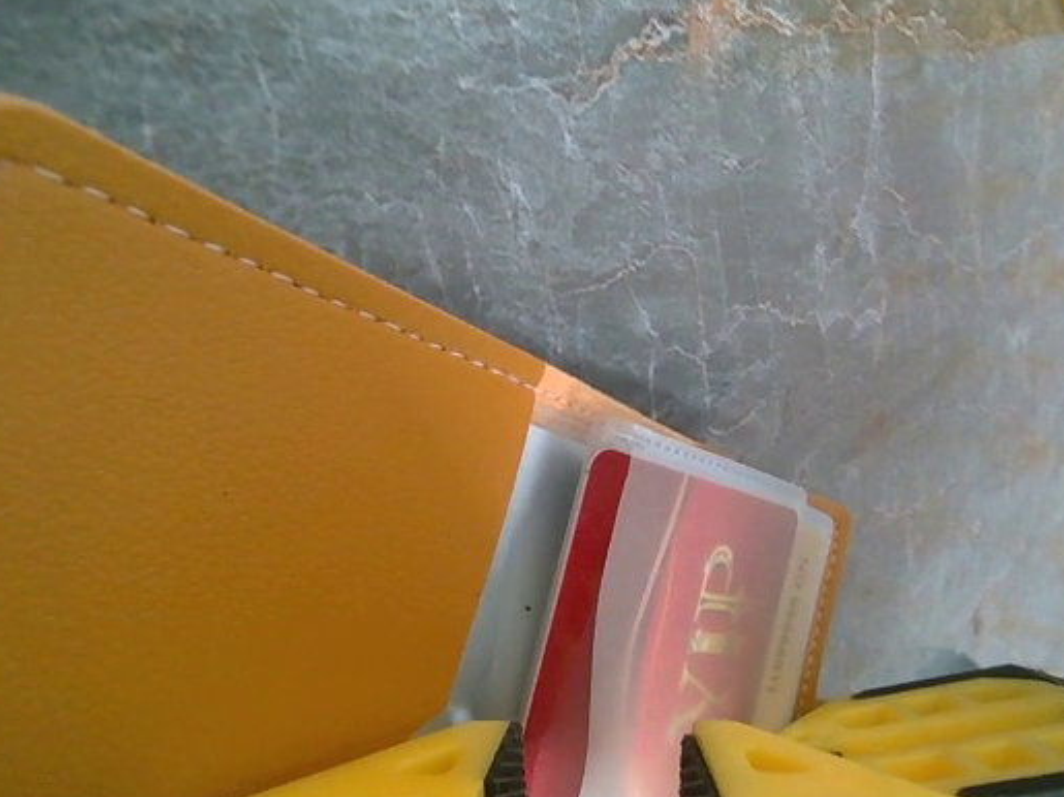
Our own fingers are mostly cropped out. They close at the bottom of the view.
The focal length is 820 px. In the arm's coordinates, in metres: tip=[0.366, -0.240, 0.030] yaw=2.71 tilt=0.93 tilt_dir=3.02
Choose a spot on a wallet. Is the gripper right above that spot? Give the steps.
Wallet: at (230, 461)
Where the gripper would land: (549, 737)
Gap right in the image: about -0.035 m
Gap up in the image: about 0.040 m
Image right, in the arm's axes = (cos(yaw), sin(yaw)) = (cos(2.71), sin(2.71)) = (-0.908, 0.418)
Image up, in the arm's axes = (-sin(yaw), cos(yaw)) = (-0.418, -0.908)
Move = gap right * image right + gap up * image up = -0.035 * (-0.908, 0.418) + 0.040 * (-0.418, -0.908) = (0.015, -0.051) m
Goal = tip + move = (0.366, -0.240) + (0.015, -0.051) = (0.381, -0.291) m
Length of the move = sqrt(0.015^2 + (-0.051)^2) = 0.053 m
Lined up (within 0.02 m)? 0.053 >= 0.02, so no
